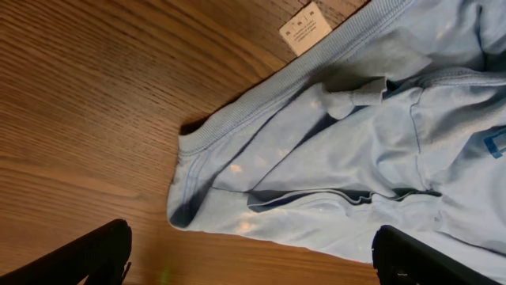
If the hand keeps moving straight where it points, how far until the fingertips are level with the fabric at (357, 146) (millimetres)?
121 millimetres in the pointing direction.

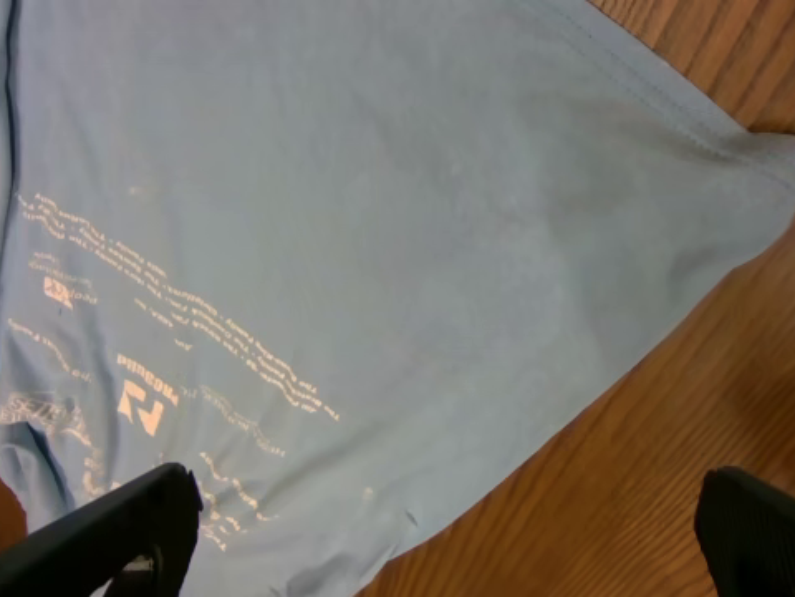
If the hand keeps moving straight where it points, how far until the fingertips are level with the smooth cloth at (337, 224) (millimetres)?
190 millimetres in the pointing direction.

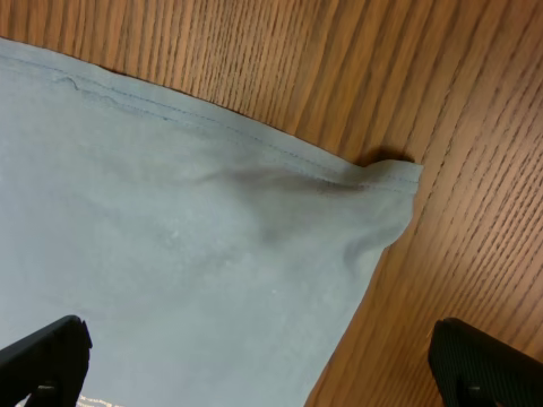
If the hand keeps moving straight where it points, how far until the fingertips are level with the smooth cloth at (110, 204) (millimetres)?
127 millimetres in the pointing direction.

